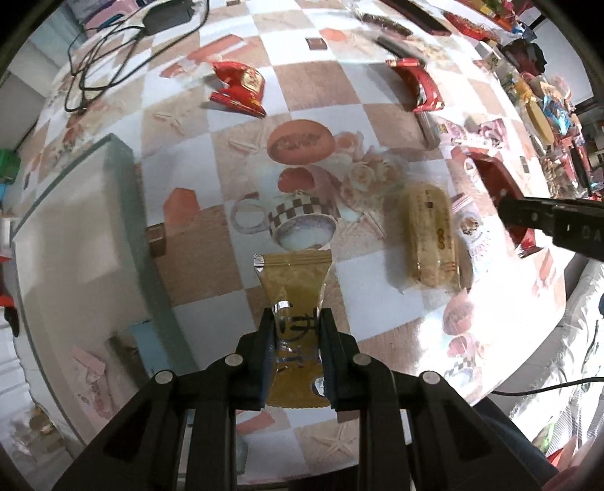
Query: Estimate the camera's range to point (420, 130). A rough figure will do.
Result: 17 cm.
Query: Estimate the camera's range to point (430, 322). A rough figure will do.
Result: 17 cm.
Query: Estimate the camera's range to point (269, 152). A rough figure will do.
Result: 16 cm.
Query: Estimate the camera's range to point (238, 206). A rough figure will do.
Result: 16 cm.
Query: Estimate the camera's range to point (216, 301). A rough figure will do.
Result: 16 cm.
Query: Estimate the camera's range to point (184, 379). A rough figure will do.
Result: 7 cm.
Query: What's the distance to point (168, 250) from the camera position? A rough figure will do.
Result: 16 cm.
